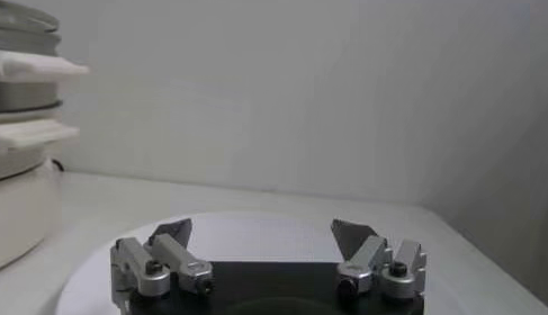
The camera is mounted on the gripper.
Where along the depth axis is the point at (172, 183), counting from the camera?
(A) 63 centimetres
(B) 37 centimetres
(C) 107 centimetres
A
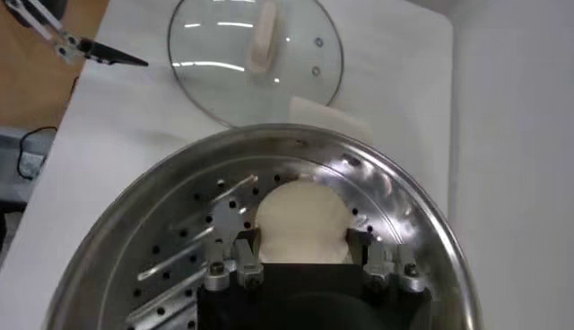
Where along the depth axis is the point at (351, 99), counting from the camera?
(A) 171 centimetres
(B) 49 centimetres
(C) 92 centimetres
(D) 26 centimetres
B
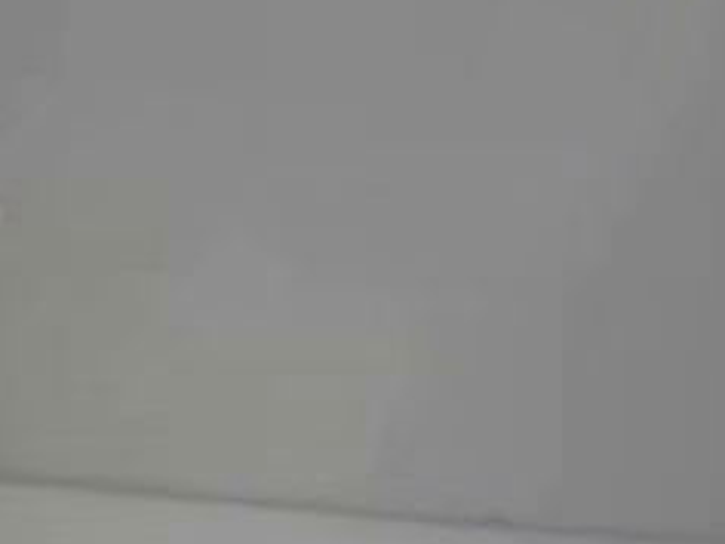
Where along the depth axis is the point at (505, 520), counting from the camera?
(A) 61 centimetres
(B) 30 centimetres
A
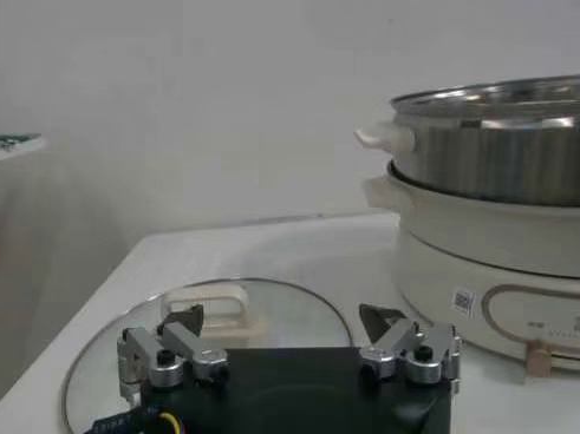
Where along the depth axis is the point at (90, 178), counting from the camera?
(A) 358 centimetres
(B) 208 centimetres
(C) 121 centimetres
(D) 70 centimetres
D
